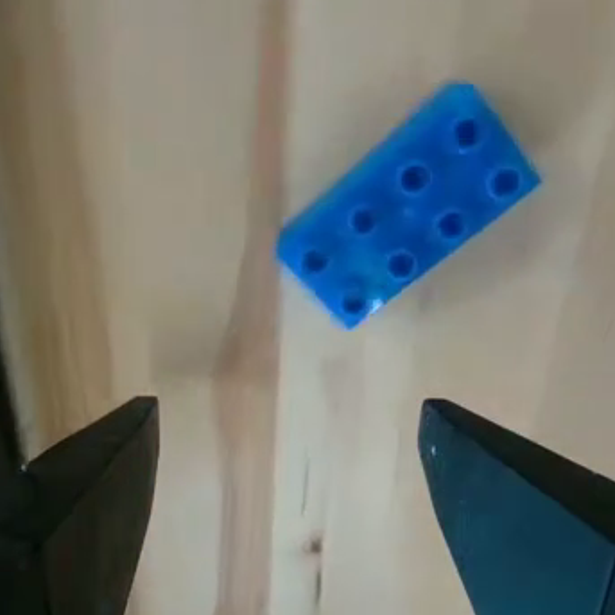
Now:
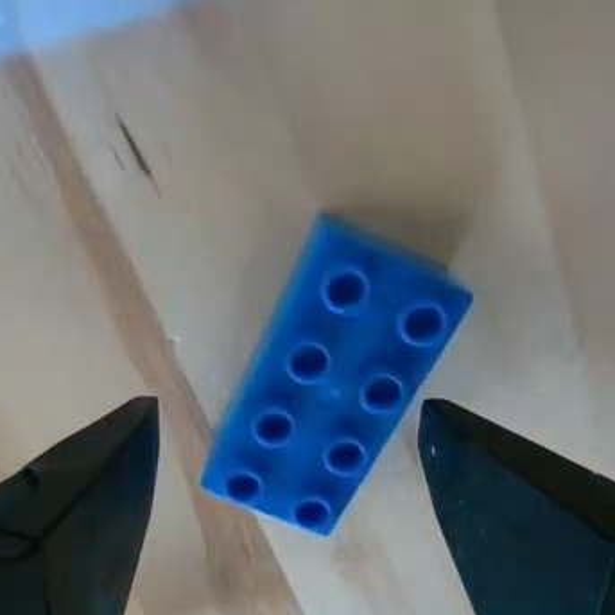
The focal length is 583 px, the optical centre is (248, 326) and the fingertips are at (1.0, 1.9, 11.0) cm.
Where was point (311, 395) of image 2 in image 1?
[402, 205]
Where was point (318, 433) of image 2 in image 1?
[391, 238]
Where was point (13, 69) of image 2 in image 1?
out of view
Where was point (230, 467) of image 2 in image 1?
[313, 242]
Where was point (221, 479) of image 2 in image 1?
[300, 250]
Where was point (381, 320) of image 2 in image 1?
[478, 168]
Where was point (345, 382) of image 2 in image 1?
[430, 205]
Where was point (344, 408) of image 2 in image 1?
[420, 226]
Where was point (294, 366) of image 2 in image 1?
[403, 177]
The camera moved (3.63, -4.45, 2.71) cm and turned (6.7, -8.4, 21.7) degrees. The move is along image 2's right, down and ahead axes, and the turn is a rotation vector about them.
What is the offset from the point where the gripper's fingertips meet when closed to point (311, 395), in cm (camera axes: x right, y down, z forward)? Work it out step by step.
Same point in image 1: (402, 205)
Lens distortion: small
With the camera's turn undone = (402, 205) rotated by (-6.7, 8.4, -21.7) degrees = (446, 204)
Parallax in y = 204 - 395 = -191 px
Pixels from centre = 204 - 326 = -122 px
Depth = (focal length * move down - pixels from centre * move ahead) / parallax = (583 * (-4.45) - (-122) * 2.71) / (-191) = (-2594.35 - (-330.62)) / (-191) = -2263.73 / (-191) = 11.9 cm
Right of the camera = (x - centre x) * depth / focal length = (311 - 248) * 11.9 / 583 = 1.3 cm
Down from the camera = (y - centre y) * depth / focal length = (395 - 326) * 11.9 / 583 = 1.4 cm
From the fingertips = (right, down, depth) - fingertips = (1.3, 1.4, 11.9) - (1.0, 1.9, 11.0) = (0.3, -0.5, 0.9) cm
Between the fingers? maybe
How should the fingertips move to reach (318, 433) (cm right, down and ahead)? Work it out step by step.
Same point in image 1: (391, 238)
Lens distortion: small
With the camera's turn undone = (391, 238) rotated by (-6.7, 8.4, -21.7) degrees = (449, 239)
Parallax in y = 239 - 433 = -194 px
Pixels from centre = 239 - 326 = -87 px
Depth = (focal length * move down - pixels from centre * move ahead) / parallax = (583 * (-4.45) - (-87) * 2.71) / (-194) = (-2594.35 - (-235.77)) / (-194) = -2358.58 / (-194) = 12.2 cm
Right of the camera = (x - centre x) * depth / focal length = (318 - 248) * 12.2 / 583 = 1.5 cm
Down from the camera = (y - centre y) * depth / focal length = (433 - 326) * 12.2 / 583 = 2.2 cm
From the fingertips = (right, down, depth) - fingertips = (1.5, 2.2, 12.2) - (1.0, 1.9, 11.0) = (0.5, 0.3, 1.2) cm
Between the fingers? maybe
